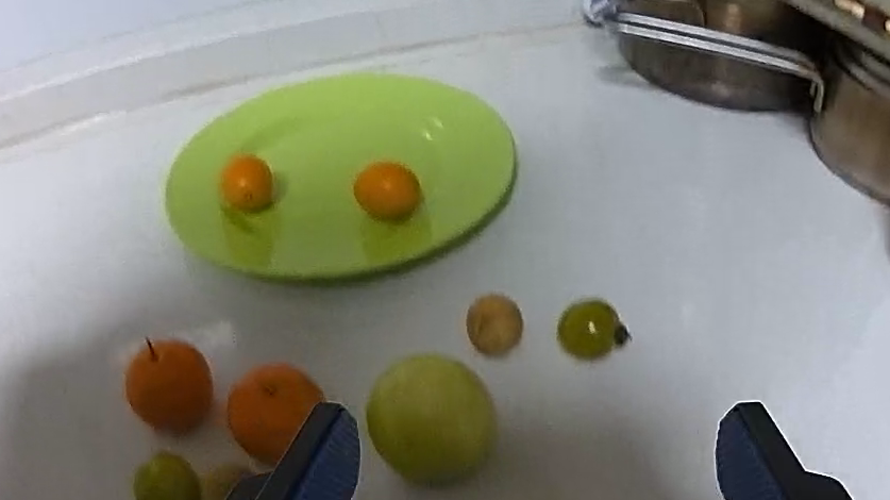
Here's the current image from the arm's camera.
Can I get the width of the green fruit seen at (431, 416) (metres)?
0.050 metres.
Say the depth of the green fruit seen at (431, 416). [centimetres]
22.5 centimetres.
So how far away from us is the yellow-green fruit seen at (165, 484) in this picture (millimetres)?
206 millimetres.
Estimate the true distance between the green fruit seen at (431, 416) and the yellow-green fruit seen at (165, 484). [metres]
0.109 metres.
